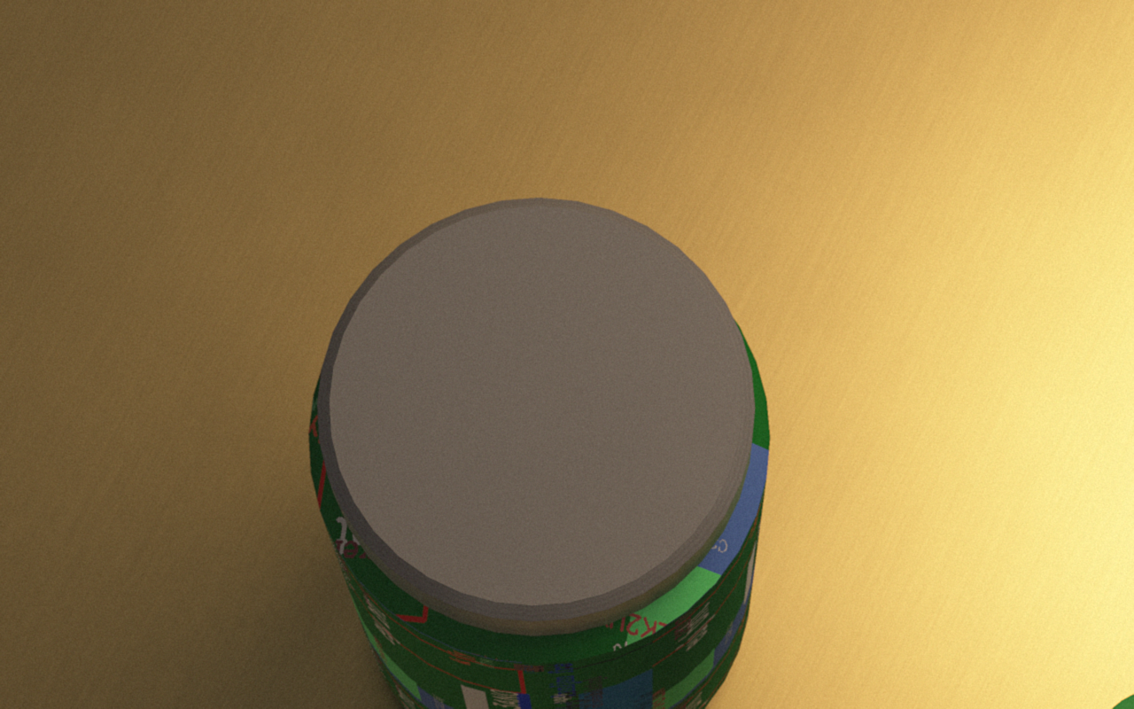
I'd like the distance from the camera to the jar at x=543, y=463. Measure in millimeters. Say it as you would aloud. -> five hundred sixty-two millimetres
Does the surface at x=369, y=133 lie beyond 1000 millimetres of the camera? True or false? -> false
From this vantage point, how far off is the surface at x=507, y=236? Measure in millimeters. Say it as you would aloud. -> five hundred seventy-one millimetres
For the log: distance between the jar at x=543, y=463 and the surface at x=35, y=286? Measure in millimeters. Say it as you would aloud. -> one hundred eighty-one millimetres
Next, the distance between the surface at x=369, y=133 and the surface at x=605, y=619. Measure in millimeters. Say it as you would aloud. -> one hundred eighty millimetres
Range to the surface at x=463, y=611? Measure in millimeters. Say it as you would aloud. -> five hundred sixty millimetres
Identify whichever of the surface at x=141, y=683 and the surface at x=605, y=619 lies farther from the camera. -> the surface at x=141, y=683
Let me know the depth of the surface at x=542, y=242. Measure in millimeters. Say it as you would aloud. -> five hundred seventy-one millimetres
